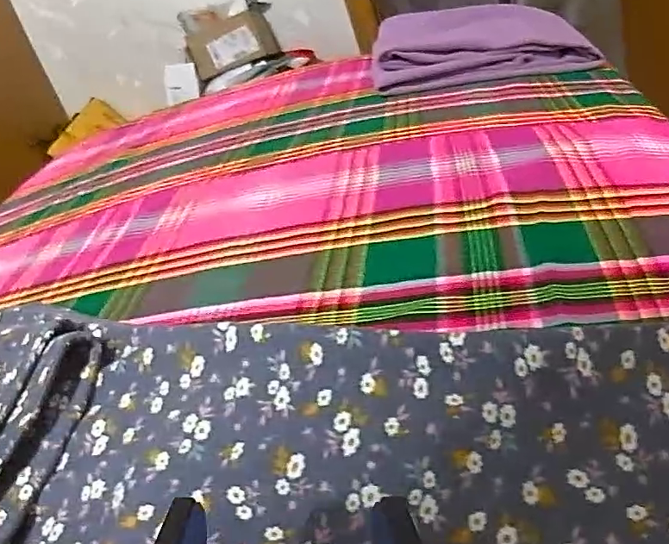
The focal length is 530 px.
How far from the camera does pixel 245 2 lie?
4.323 feet

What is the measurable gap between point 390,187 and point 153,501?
0.24m

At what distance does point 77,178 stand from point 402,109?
39.7cm

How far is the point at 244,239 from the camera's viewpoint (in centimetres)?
33.3

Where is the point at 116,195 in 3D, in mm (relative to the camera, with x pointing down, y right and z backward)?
(-80, -206, -482)

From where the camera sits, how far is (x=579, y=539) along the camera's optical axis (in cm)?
12.8

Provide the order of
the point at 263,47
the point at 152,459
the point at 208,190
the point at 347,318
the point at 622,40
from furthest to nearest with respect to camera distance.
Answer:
the point at 622,40, the point at 263,47, the point at 208,190, the point at 347,318, the point at 152,459

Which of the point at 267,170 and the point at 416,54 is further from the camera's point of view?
the point at 416,54

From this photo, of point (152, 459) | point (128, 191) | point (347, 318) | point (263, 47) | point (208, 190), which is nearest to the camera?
point (152, 459)

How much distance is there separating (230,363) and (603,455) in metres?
0.15

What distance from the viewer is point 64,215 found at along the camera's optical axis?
497 millimetres

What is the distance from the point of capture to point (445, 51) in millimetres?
492

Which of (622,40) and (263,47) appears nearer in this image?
(263,47)

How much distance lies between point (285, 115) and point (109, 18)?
120.5 cm

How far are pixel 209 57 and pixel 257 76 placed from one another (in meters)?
0.15

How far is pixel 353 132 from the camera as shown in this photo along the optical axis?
434mm

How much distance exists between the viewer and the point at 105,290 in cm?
33.6

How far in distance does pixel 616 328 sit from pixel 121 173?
508mm

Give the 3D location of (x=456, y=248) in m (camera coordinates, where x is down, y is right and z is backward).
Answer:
(-0.013, 0.062, -0.267)

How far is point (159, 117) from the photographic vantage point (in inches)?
27.54

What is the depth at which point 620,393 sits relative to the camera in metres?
0.16

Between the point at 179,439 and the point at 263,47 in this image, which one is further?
the point at 263,47

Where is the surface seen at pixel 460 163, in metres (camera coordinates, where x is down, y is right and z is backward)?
(-0.073, 0.083, -0.342)
